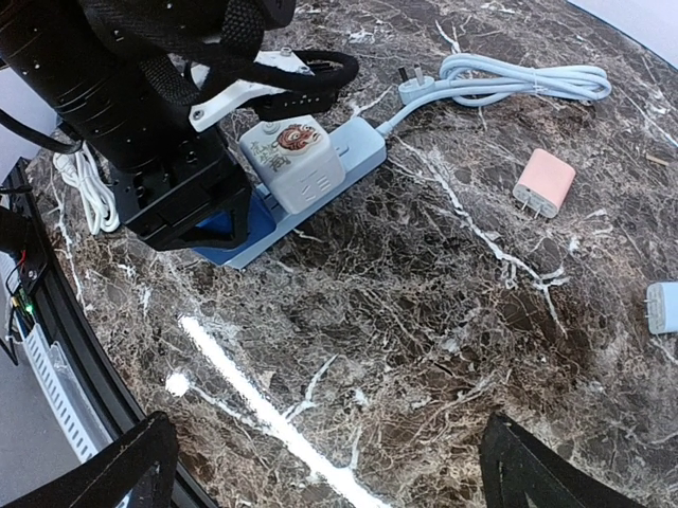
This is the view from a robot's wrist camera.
- Tell me how much more distant the spot at <182, 311> is than the spot at <524, 210>. Measure in cm. Round it.
- 5 centimetres farther.
- From where this photo was taken, how far away is the spot at <462, 473> in cm? Round it.
- Close to 23 centimetres.
- distance from camera to the spot at <540, 311> in cm? Round it.
- Around 25 centimetres.
- Find the distance between the spot at <348, 418> and the spot at <462, 473>. Measure in cm. Round it.
- I'd say 10 centimetres.
- Report the depth value at the spot at <568, 235>. Measure in cm. Round it.
- Its depth is about 26 centimetres.
- What's the distance to the spot at <341, 347> from the camera position in cm? Round it.
- 28 centimetres from the camera.
- Less than 20 centimetres between the lens and the spot at <348, 418>? Write 1 for yes and 0 for no.
- 0
